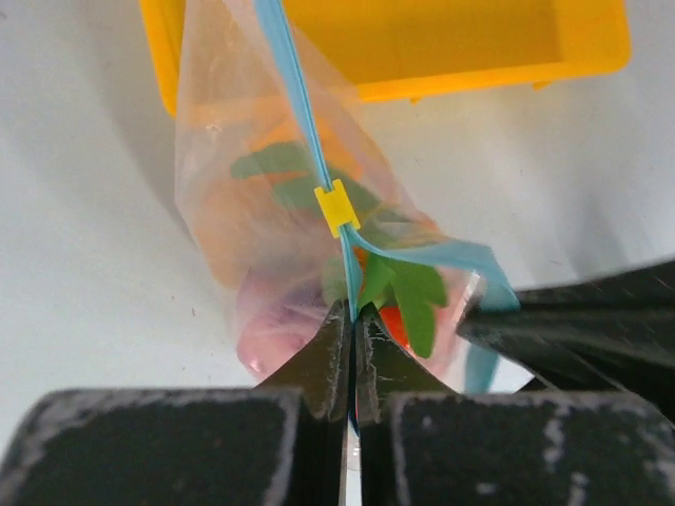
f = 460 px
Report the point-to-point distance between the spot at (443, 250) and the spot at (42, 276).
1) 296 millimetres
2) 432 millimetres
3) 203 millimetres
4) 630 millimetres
1)
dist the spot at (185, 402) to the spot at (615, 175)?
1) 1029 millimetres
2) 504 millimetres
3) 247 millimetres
2)
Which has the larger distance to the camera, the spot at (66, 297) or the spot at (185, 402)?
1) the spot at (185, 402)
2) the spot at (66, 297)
2)
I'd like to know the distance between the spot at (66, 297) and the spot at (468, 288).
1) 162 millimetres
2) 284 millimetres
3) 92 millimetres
2)
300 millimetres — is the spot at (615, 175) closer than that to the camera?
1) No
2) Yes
1)
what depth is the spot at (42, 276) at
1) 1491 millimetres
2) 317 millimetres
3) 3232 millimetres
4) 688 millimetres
2)
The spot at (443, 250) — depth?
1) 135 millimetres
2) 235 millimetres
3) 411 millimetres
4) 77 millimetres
1)
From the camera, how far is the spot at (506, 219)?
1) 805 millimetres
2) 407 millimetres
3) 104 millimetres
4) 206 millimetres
2)
